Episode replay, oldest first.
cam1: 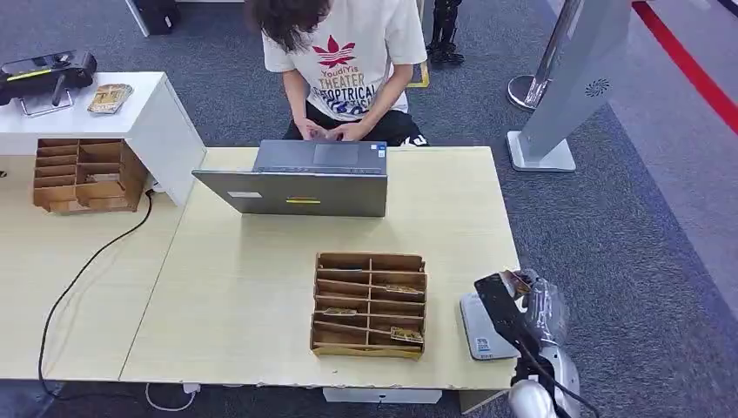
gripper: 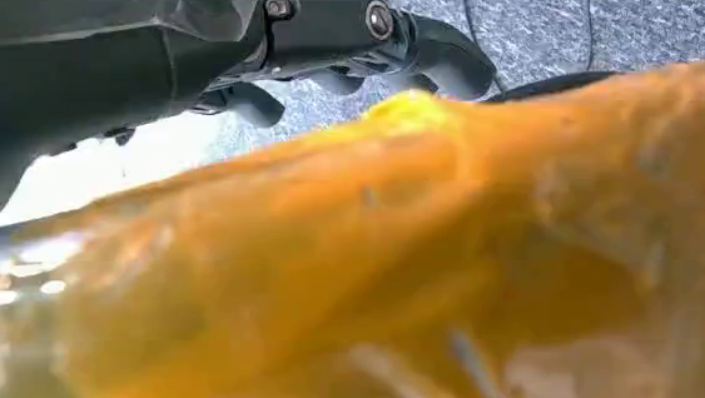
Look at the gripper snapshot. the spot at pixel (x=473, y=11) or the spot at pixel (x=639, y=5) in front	spot at pixel (x=639, y=5)
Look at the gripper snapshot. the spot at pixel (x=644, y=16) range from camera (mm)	480
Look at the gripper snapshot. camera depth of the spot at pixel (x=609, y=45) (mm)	508
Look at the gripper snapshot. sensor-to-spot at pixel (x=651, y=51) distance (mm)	487
